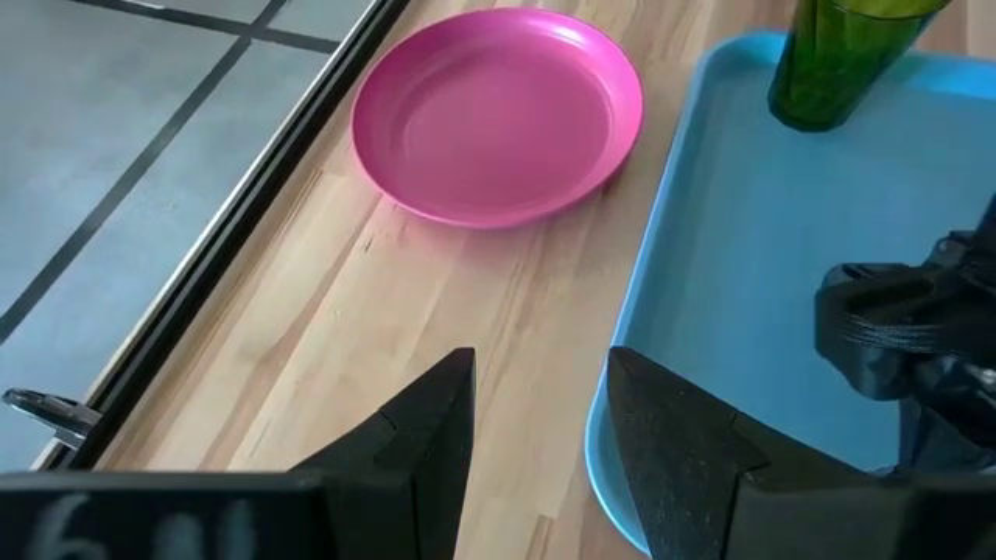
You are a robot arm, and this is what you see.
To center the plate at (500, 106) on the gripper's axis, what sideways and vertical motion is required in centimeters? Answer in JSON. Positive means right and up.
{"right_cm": -1.3, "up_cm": 5.1}
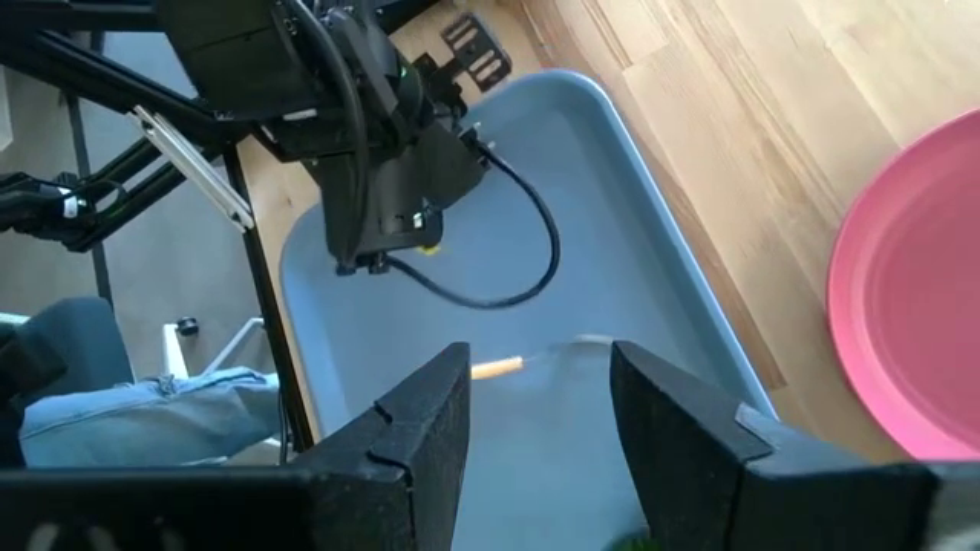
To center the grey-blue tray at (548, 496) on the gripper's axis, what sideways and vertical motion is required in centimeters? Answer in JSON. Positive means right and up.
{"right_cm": 2.8, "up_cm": -24.6}
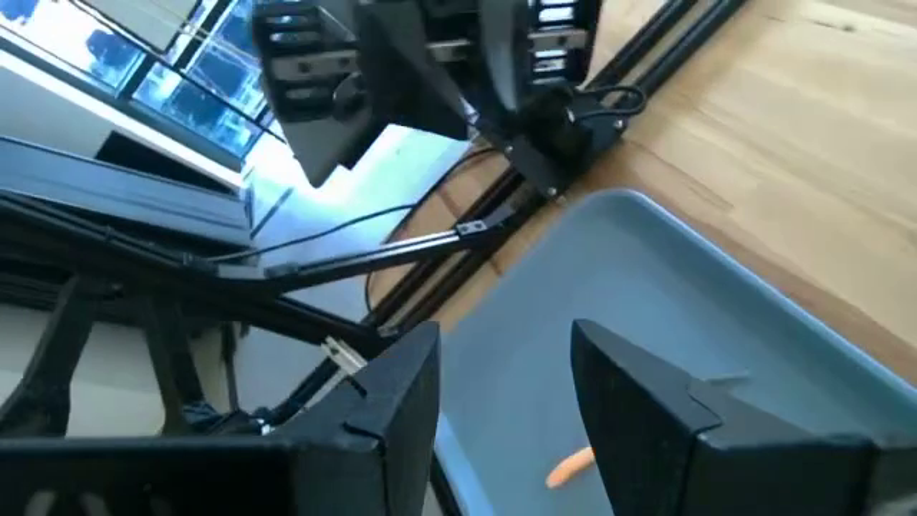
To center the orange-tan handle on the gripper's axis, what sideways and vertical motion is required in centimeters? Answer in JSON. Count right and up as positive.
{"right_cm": 9.6, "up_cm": -27.4}
